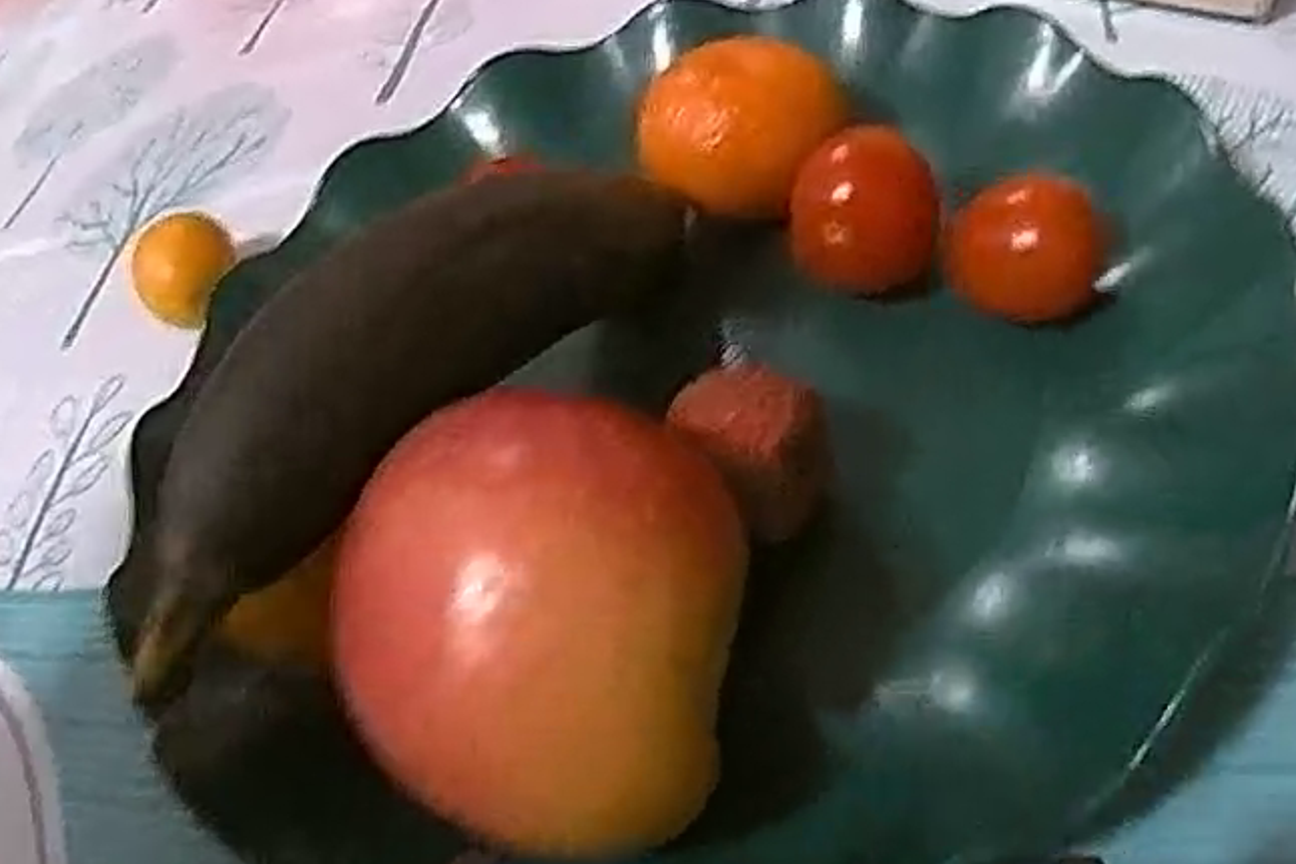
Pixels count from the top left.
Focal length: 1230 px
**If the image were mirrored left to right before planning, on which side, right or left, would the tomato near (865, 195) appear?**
Left

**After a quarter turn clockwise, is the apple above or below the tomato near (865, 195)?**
Above

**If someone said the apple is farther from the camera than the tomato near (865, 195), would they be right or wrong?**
Wrong

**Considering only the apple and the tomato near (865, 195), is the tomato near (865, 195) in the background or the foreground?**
The background

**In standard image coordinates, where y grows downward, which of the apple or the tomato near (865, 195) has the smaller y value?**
The tomato

